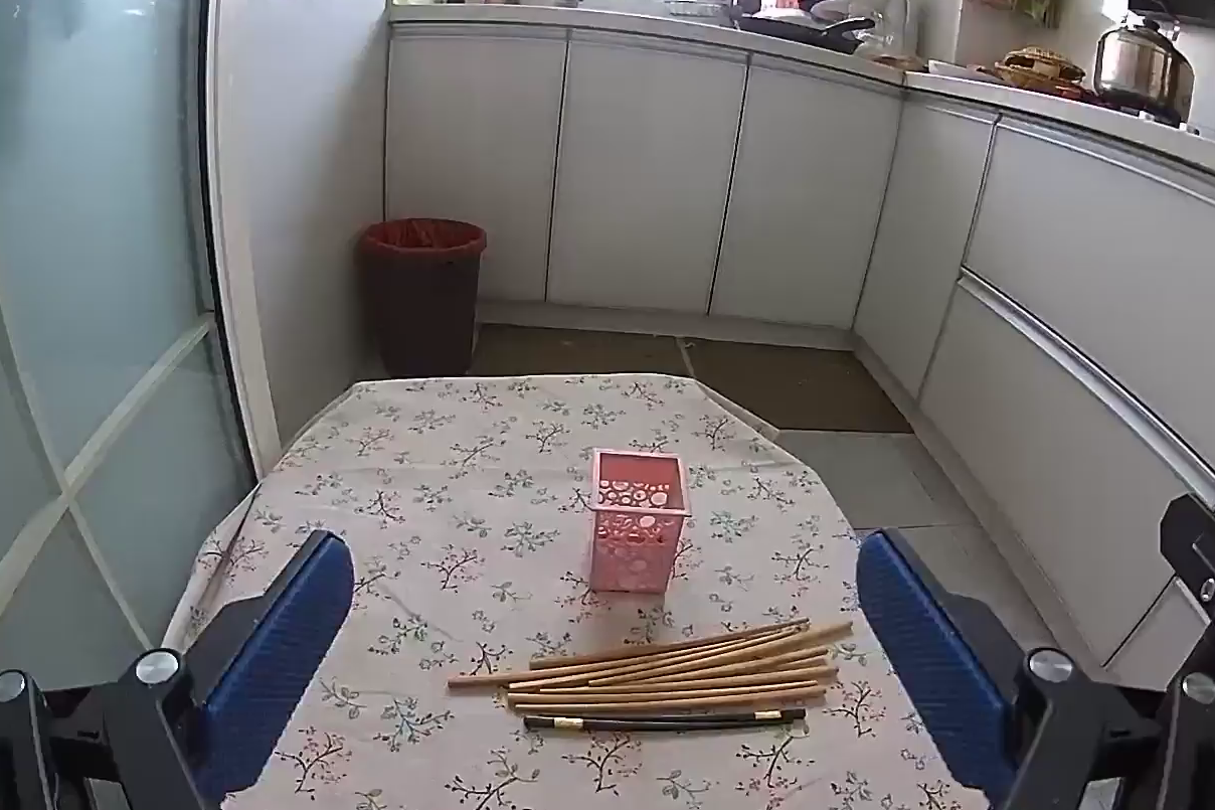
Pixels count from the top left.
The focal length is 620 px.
Question: What's the grasp width for the pink perforated holder seen at (622, 552)? Answer in a sentence.
Answer: It measures about 6.9 centimetres.

Question: Looking at this photo, what's the depth of the pink perforated holder seen at (622, 552)? Answer in a sentence.
Answer: It's 48.8 centimetres away.

Question: Can you tell how far the dark chopstick seen at (796, 711) is from the camera? Tell me briefly.
Answer: About 40.3 centimetres from the camera.

Question: Can you estimate how long the pink perforated holder seen at (622, 552) is? Answer in a sentence.
Answer: I make the pink perforated holder seen at (622, 552) about 12.1 centimetres.

Question: How far does the floral cloth seen at (404, 803) lie from the point of view of this shot? Tell me briefly.
Answer: Roughly 31.2 centimetres from the viewpoint.

